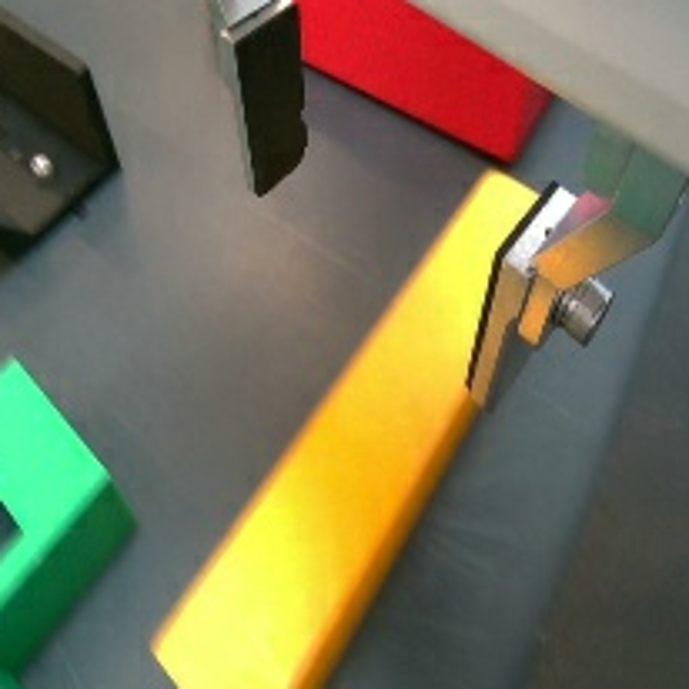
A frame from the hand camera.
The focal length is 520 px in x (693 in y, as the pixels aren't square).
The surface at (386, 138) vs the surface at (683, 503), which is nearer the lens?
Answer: The surface at (683, 503)
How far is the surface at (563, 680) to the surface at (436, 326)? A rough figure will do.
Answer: 98mm
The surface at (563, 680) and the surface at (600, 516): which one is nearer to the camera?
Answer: The surface at (563, 680)
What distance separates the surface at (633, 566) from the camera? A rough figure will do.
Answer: 163mm
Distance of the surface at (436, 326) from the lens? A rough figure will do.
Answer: 197mm
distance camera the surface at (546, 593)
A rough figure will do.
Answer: 187mm
